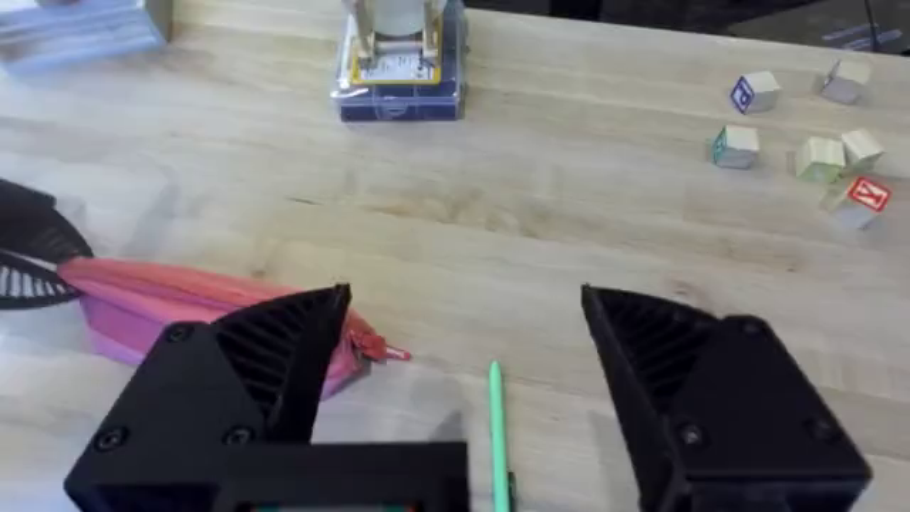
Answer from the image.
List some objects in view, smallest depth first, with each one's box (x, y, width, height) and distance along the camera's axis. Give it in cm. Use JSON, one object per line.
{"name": "green pen", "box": [489, 361, 26, 151], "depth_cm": 37.6}
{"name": "pink zipper pouch", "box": [57, 257, 353, 141], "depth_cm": 37.7}
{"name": "wooden letter block", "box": [822, 176, 70, 53], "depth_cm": 46.5}
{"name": "wooden letter block", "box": [795, 137, 51, 46], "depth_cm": 48.7}
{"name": "wooden letter block", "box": [842, 129, 42, 43], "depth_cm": 48.9}
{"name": "wooden letter block", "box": [712, 125, 47, 44], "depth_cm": 49.4}
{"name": "wooden letter block", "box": [731, 71, 50, 43], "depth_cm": 52.9}
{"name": "dark blue box", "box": [331, 0, 135, 122], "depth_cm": 53.3}
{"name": "wooden letter block", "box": [820, 61, 52, 43], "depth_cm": 54.1}

